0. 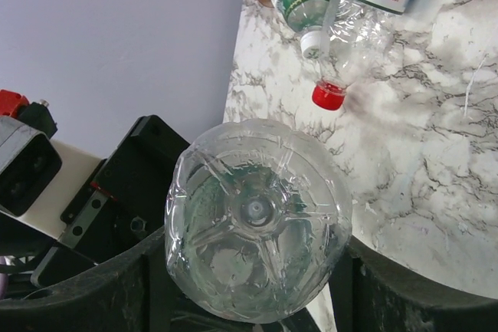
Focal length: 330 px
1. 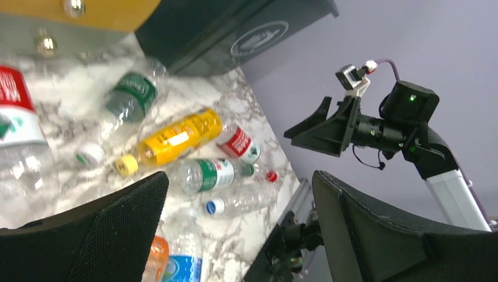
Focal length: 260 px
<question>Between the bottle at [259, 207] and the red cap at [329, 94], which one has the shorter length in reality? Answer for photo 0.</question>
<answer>the red cap</answer>
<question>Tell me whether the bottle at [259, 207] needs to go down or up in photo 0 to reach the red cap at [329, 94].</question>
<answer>up</answer>
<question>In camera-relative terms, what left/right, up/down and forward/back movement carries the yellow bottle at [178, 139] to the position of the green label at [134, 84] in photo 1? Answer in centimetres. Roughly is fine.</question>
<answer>left 6cm, up 8cm, back 4cm</answer>
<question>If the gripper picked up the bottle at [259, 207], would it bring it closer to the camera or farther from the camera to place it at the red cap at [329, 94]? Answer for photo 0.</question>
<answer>farther</answer>
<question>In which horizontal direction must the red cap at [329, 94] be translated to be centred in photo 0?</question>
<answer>left</answer>
